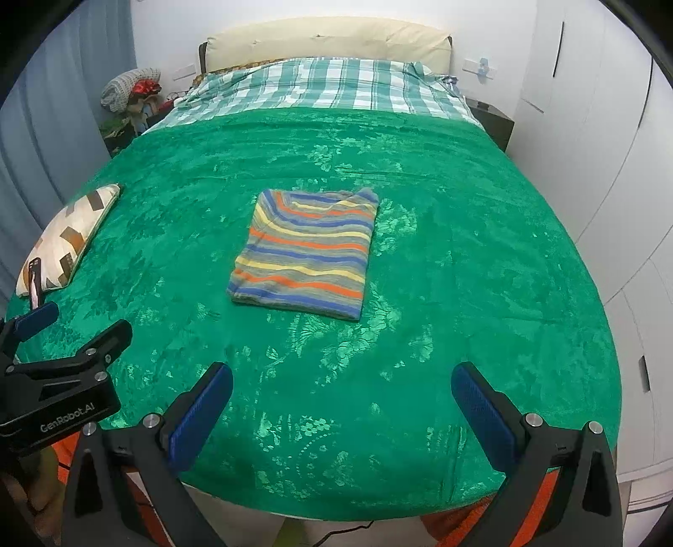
Q1. Please tell me the depth of the green blanket @ (462, 252) as seen from the camera. [centimetres] Number only.
A1. 41.1

Q2. When you look at this picture and think about how far things are from the camera, which would you say is nearer, point (417, 236) or point (464, 135)?
A2. point (417, 236)

Q3. In terms of distance to the camera, which is greater: point (360, 370) or point (303, 227)?
A3. point (303, 227)

Q4. Is point (387, 81) farther from the camera than the striped shirt @ (304, 252)?
A4. yes

Q5. how much further is point (291, 139) than point (117, 266) from the cam
[centimetres] Number only.
A5. 27.0

Q6. What distance is there between the green blanket @ (462, 252) and the striped shirt @ (304, 252), in centimetres? Number only.
A6. 26.8

Q7. Estimate the true distance between point (387, 81) and point (464, 135). [centimetres] Number only.
A7. 70.3

